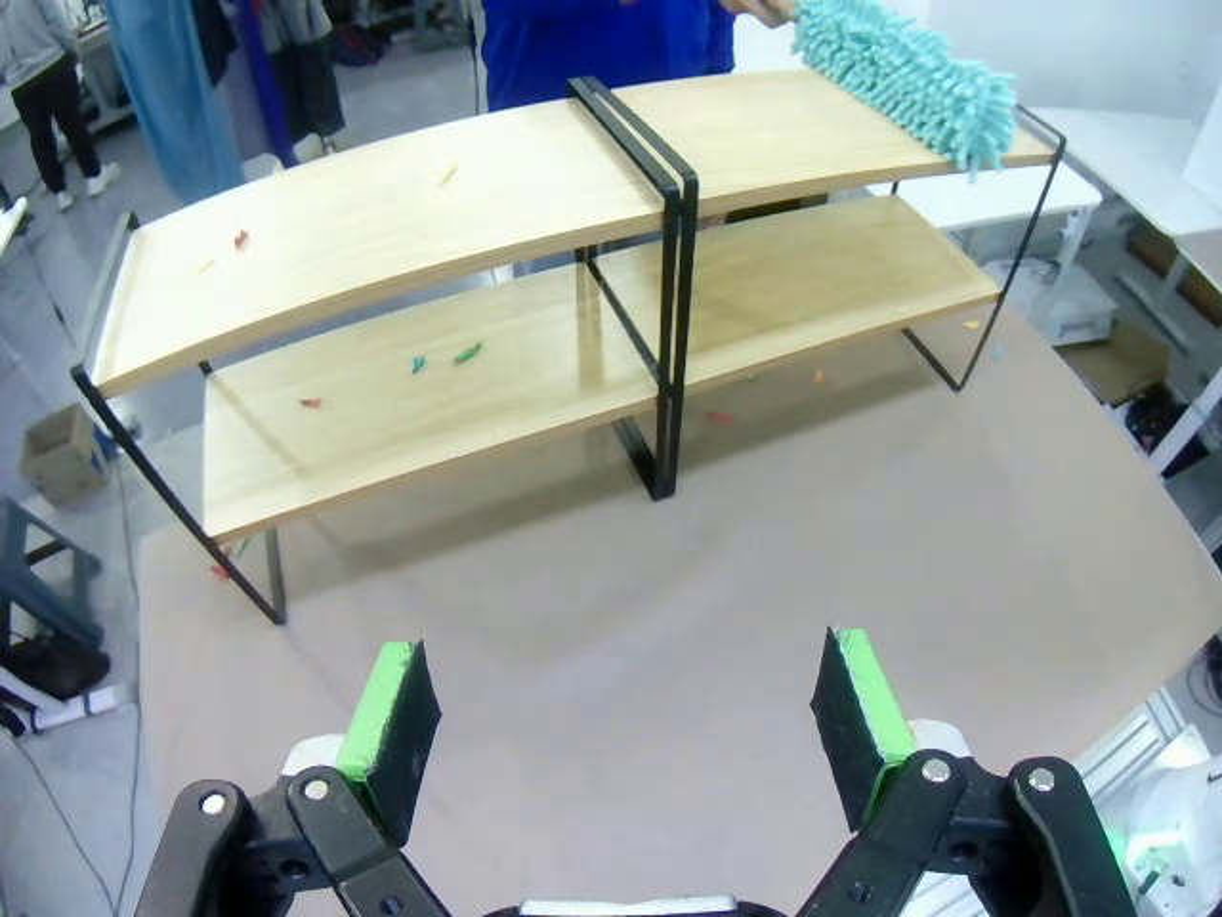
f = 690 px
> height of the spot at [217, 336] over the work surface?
Its height is 13.4 inches.
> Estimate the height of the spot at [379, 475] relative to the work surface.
Its height is 6.4 inches.
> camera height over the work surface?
It's 23.7 inches up.
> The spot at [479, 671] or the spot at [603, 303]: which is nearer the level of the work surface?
It's the spot at [479, 671].
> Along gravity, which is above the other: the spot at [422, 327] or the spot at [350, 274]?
The spot at [350, 274] is higher.
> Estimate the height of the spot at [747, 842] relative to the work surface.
Its height is 0.0 inches.
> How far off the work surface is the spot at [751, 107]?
Its height is 13.5 inches.
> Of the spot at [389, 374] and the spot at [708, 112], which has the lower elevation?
The spot at [389, 374] is lower.
